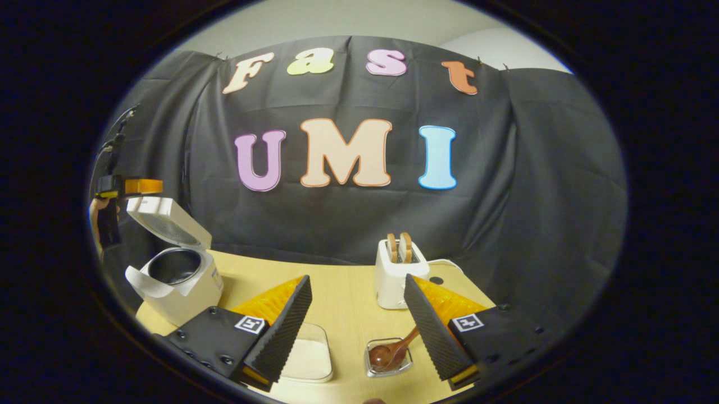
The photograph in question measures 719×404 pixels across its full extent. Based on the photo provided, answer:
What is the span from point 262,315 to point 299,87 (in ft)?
2.888

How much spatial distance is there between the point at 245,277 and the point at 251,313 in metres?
0.601

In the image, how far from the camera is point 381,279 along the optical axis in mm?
447

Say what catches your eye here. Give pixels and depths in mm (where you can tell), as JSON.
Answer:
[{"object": "rice cooker", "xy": [182, 283]}, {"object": "shallow clear dish", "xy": [306, 359]}, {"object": "white toaster", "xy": [399, 275], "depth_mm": 403}, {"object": "tan table", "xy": [337, 286], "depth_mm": 545}, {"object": "small clear holder", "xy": [371, 373]}]

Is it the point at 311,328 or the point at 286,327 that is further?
the point at 311,328

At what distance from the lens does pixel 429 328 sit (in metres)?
0.076

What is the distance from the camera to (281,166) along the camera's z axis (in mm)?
699

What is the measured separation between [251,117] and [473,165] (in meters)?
1.025

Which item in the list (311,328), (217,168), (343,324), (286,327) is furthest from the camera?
(217,168)

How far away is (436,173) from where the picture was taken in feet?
2.367

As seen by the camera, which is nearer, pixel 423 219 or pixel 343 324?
pixel 343 324

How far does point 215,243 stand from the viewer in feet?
2.271

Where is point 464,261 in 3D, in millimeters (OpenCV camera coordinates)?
(508, 309, 736)

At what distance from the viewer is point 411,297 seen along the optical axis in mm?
119

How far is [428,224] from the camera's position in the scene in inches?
28.97

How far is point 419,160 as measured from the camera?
0.727 m

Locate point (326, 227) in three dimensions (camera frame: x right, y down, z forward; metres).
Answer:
(-0.147, 0.111, 0.779)

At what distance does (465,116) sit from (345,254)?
0.969 metres
